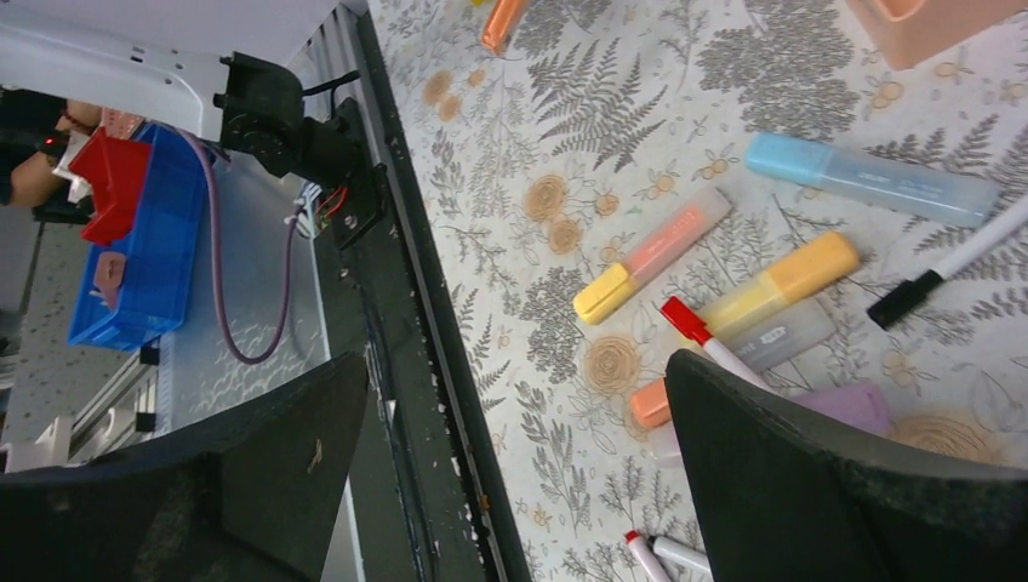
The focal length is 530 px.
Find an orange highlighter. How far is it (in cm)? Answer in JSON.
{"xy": [662, 247], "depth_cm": 33.1}
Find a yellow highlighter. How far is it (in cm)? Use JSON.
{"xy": [822, 261], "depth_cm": 26.9}
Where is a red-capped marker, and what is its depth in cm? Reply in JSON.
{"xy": [686, 321], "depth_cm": 29.5}
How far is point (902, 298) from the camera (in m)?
0.250
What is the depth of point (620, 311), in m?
0.351
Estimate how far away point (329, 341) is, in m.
0.530
